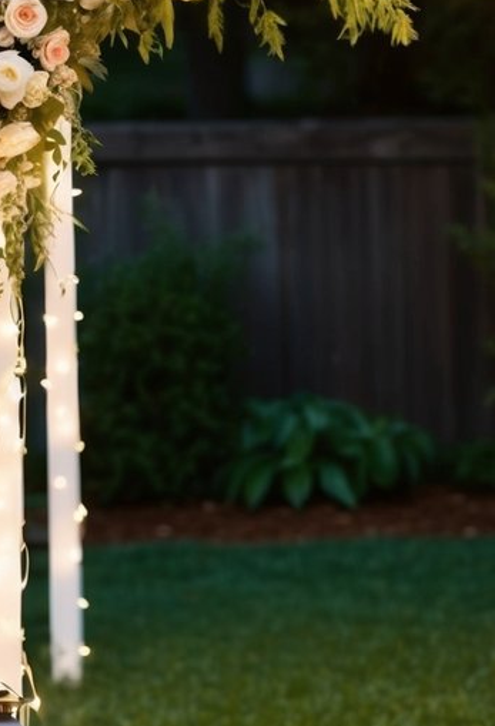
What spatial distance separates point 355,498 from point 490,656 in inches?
128

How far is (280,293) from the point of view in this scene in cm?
1055

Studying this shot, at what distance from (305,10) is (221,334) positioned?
9.36 feet

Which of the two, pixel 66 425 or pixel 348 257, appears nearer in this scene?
pixel 66 425

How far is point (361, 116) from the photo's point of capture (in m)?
13.0

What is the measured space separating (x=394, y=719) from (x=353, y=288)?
4.81 meters

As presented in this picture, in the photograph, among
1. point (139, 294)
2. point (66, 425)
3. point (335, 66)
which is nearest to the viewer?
point (66, 425)

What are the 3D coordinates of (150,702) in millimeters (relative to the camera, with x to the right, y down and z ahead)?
(-314, 1098, 6325)

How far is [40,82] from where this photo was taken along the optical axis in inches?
172

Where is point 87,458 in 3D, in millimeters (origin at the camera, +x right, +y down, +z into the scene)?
(-820, 491, 10072)

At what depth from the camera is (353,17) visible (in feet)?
15.1

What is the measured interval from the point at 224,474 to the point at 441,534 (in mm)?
1266

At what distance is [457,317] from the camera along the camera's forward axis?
10.6m

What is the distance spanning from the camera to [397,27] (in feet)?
15.2

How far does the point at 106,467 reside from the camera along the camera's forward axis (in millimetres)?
10029

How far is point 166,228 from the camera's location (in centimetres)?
1007

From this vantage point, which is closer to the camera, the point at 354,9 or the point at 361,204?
the point at 354,9

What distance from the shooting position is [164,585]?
832cm

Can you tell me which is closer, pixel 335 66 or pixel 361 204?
pixel 361 204

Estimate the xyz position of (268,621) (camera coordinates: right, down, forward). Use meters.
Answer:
(0.08, 1.00, 7.53)

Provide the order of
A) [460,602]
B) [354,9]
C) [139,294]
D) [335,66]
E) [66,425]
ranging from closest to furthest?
1. [354,9]
2. [66,425]
3. [460,602]
4. [139,294]
5. [335,66]

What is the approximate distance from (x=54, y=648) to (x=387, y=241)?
455 centimetres

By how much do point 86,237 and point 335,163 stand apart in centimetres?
140
